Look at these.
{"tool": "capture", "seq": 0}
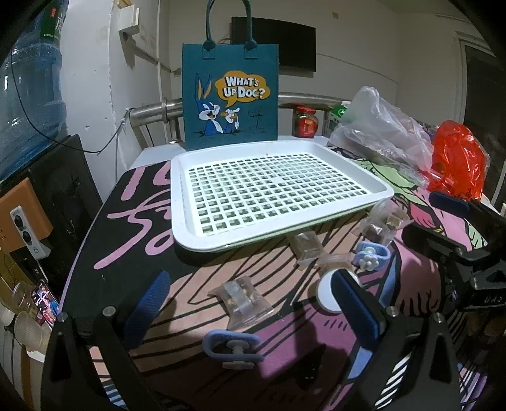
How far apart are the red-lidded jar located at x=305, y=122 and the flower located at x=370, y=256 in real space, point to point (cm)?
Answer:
51.3
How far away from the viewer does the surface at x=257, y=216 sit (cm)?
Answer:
22.8
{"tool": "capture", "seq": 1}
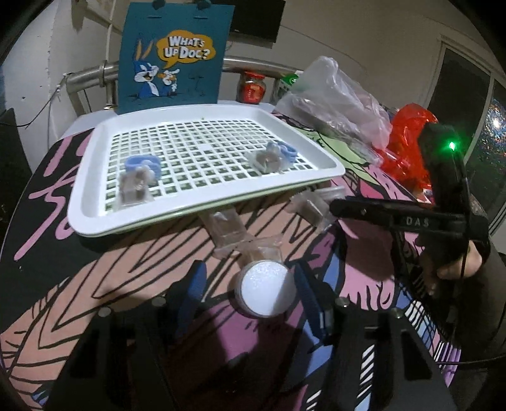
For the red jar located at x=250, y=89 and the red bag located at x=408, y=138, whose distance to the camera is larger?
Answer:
red jar
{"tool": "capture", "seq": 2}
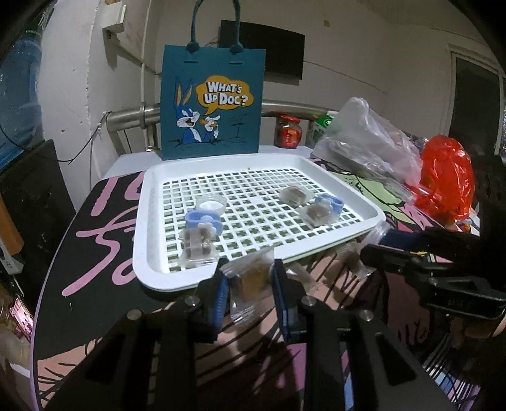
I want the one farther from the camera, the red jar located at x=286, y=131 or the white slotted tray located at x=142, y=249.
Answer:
red jar
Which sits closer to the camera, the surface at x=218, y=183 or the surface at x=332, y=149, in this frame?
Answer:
surface at x=218, y=183
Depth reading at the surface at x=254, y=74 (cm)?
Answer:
39.6
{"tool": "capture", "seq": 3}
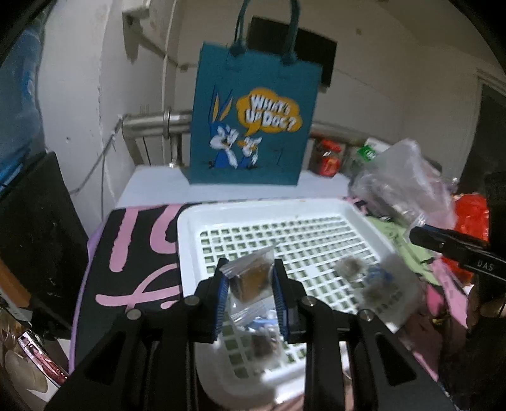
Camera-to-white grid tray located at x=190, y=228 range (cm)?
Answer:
25.0
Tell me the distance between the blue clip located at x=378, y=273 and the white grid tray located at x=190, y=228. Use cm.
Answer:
27.0
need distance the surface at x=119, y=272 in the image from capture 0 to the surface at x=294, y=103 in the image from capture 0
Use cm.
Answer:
65.7
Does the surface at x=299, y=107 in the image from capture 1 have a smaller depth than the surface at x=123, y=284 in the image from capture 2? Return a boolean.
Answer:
False
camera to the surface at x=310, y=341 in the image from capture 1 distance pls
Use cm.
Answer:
11.2
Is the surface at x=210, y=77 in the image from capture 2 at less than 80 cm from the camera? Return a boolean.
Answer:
True
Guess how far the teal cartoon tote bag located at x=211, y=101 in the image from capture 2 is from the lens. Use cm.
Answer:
41.2
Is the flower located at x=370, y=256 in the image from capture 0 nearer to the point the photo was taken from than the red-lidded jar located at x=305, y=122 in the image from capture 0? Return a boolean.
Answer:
True
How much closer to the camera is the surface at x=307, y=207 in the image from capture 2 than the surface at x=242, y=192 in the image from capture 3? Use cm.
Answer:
16.1
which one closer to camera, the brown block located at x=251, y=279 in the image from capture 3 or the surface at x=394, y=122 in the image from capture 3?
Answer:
brown block located at x=251, y=279 in the image from capture 3
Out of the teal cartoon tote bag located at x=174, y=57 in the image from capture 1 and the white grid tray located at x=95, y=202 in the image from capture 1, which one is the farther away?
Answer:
teal cartoon tote bag
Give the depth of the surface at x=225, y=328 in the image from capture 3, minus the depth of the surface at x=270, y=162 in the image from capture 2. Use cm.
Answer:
-22.1
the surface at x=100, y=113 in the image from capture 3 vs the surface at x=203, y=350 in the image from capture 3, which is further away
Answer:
surface at x=100, y=113 in the image from capture 3
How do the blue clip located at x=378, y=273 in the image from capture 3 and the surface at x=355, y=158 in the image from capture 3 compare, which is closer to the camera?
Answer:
blue clip located at x=378, y=273 in the image from capture 3
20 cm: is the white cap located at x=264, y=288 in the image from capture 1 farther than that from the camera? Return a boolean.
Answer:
False
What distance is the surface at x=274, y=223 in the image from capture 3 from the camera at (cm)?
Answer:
30.6
